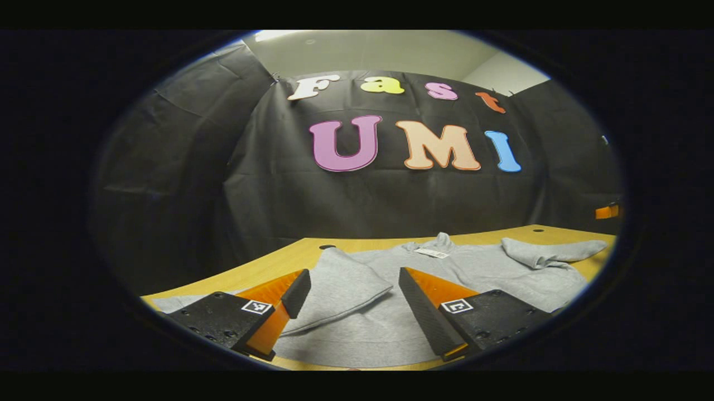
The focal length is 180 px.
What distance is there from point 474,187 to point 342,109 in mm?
650

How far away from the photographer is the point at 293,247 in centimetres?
54.6

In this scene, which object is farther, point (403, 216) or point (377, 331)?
point (403, 216)

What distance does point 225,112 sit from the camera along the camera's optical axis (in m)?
0.506

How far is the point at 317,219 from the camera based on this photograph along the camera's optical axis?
0.662m

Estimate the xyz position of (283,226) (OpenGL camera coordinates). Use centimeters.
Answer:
(-29.7, -10.4, -67.1)

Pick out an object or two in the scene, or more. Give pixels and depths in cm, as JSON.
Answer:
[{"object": "grey sweatshirt", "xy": [480, 273], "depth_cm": 23.6}, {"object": "yellow table", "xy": [279, 262], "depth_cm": 38.2}]

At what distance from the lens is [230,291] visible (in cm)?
18.8

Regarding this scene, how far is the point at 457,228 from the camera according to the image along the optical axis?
24.35 inches

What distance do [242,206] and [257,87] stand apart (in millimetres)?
692

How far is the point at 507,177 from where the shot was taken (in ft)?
1.915

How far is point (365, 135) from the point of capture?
2.064 ft

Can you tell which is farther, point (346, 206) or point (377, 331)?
point (346, 206)

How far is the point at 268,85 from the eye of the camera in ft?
2.192

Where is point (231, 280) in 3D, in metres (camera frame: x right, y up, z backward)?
(-0.227, -0.158, -0.238)

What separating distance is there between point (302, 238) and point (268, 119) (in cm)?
63.1

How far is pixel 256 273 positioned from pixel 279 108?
2.556 ft
